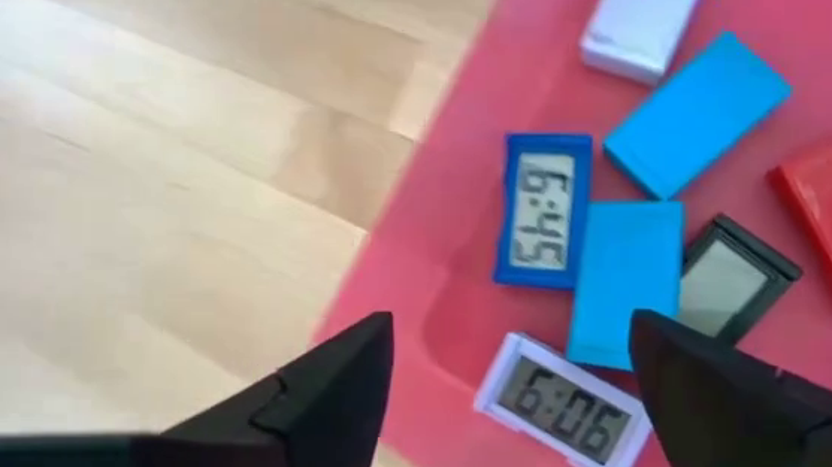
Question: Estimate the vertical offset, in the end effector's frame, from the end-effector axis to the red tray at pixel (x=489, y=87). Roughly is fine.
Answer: Up by 5 centimetres.

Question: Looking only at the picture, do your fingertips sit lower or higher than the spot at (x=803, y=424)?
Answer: Higher.

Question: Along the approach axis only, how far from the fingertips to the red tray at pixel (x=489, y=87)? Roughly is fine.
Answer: 14 centimetres.

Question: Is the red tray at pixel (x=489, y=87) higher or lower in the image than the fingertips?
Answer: Higher.

